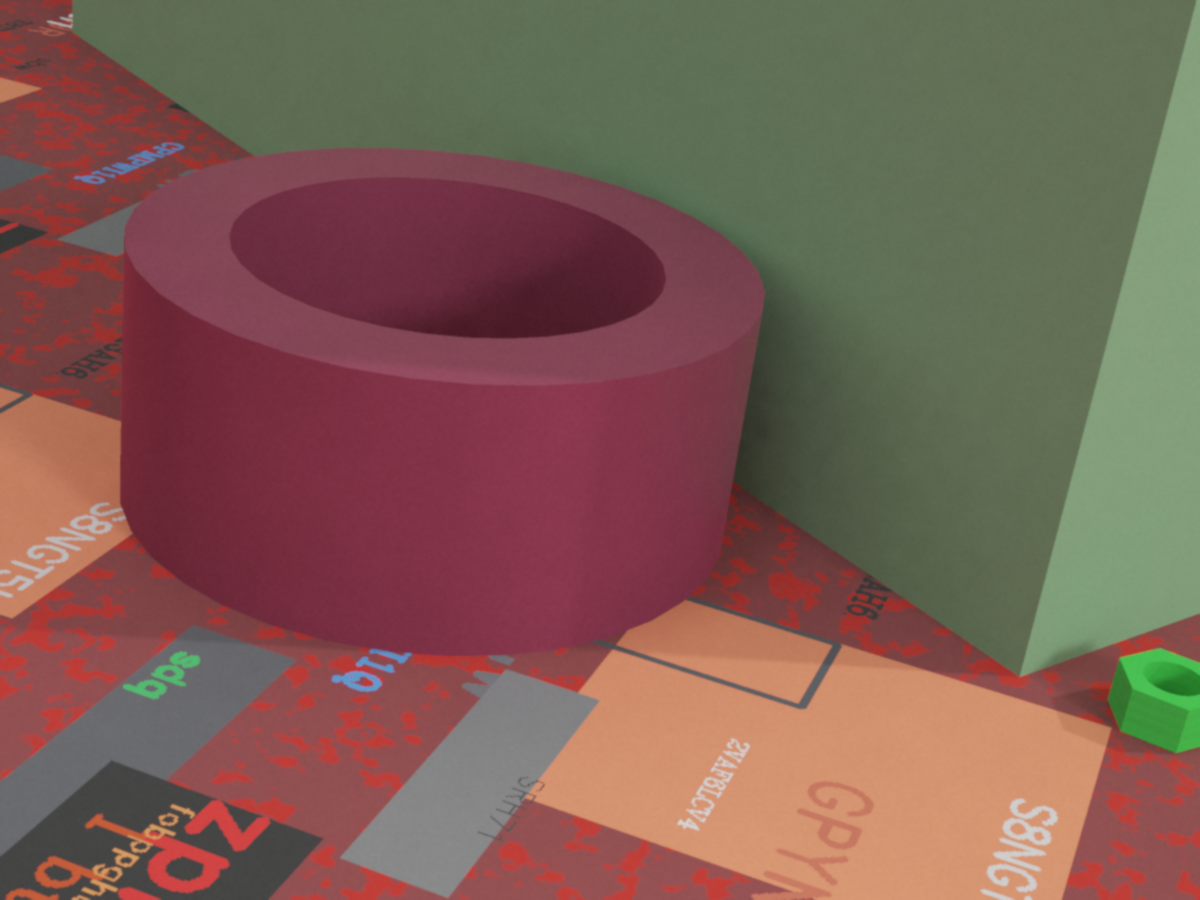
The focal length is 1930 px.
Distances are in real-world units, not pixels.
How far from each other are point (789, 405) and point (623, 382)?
7.1cm

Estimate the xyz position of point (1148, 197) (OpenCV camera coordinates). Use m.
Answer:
(0.082, -0.038, 0.289)

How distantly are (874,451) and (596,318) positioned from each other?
0.201ft

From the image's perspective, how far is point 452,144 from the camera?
0.44m

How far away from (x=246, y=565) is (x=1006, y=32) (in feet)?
0.48

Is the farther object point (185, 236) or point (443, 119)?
point (443, 119)

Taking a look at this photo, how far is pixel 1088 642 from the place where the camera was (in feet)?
1.10

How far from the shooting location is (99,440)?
1.183 feet

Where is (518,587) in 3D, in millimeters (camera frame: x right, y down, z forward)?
(-13, 22, 307)

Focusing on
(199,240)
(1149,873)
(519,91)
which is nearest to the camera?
(1149,873)

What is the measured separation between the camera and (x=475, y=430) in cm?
29.2

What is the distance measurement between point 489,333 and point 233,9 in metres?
0.18

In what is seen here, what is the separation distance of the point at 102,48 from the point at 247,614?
0.33 metres

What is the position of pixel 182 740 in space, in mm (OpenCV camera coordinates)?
(-61, 42, 281)

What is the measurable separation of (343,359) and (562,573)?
0.164 ft

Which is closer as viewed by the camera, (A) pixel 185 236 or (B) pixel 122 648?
(B) pixel 122 648

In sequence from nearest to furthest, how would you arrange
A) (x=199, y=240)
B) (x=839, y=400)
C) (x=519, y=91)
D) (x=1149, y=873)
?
(x=1149, y=873)
(x=199, y=240)
(x=839, y=400)
(x=519, y=91)

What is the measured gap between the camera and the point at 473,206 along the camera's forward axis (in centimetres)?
37.3

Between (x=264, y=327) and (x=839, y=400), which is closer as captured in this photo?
(x=264, y=327)

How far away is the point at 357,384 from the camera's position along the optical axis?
0.948 ft

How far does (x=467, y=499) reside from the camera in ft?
0.97

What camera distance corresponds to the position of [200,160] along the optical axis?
1.670 feet

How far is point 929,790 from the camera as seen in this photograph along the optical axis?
293 millimetres
